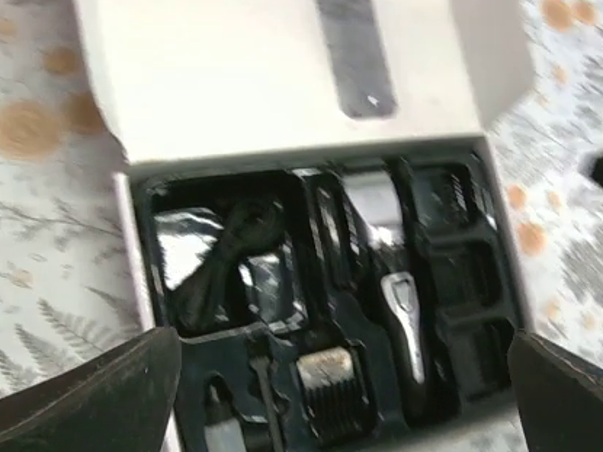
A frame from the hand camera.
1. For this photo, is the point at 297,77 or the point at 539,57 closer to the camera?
The point at 297,77
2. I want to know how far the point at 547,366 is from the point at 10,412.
10.4 cm
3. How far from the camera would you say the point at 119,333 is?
37.4 cm
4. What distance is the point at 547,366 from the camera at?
11.9 cm
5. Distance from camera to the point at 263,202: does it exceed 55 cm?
No
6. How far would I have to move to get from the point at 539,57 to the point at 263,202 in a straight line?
33.4 cm
